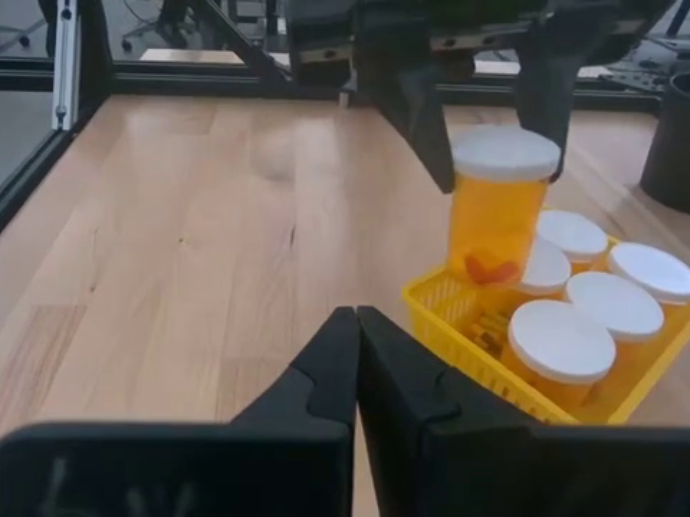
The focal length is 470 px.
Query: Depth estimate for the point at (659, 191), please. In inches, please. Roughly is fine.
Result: 19 in
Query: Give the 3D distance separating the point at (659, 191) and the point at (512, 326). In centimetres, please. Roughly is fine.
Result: 34 cm
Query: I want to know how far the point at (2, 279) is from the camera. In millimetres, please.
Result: 311 mm
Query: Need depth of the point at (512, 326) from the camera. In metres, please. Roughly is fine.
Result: 0.23 m
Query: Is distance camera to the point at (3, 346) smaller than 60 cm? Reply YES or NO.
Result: YES
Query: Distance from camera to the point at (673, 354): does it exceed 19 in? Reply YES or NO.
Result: NO
